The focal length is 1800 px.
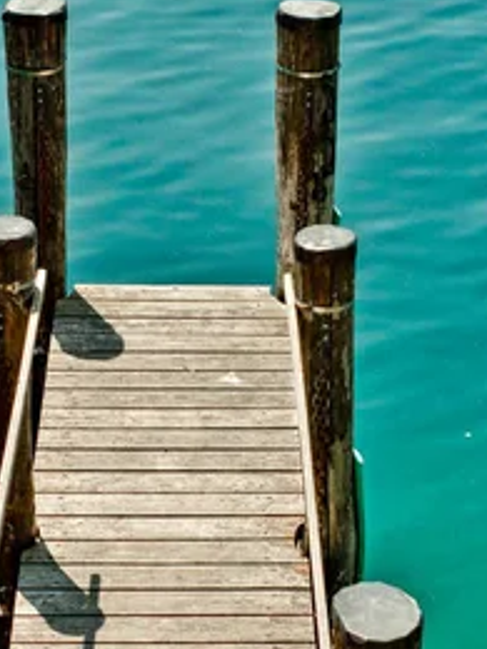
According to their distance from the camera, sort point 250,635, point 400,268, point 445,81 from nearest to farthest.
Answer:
point 250,635 < point 400,268 < point 445,81

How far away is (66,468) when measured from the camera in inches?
392

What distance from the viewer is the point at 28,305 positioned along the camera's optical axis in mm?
9089

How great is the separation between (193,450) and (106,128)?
8027 mm

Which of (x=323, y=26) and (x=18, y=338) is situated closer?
(x=18, y=338)

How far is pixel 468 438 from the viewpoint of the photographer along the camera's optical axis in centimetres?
1376

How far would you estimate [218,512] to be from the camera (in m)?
9.53

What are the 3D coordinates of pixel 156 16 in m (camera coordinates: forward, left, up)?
(19.88, 0.97, 3.39)

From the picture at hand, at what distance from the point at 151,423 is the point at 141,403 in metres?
0.23

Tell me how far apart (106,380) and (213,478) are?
125cm

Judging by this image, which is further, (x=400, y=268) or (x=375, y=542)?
(x=400, y=268)

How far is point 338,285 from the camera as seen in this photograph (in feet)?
30.5

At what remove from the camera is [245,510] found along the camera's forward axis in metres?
9.57

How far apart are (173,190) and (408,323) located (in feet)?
9.19

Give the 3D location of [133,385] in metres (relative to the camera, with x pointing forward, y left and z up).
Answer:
(10.76, 0.66, -0.37)

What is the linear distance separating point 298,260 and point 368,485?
4233 millimetres

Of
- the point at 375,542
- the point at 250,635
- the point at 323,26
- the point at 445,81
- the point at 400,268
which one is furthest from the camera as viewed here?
the point at 445,81

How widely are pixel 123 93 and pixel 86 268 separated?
3220mm

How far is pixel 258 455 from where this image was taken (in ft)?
33.1

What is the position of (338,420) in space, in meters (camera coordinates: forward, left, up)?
(9.68, -0.51, -0.52)

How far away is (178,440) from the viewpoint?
10234mm

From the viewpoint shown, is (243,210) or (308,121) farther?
(243,210)

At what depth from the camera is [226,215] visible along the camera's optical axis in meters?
16.2
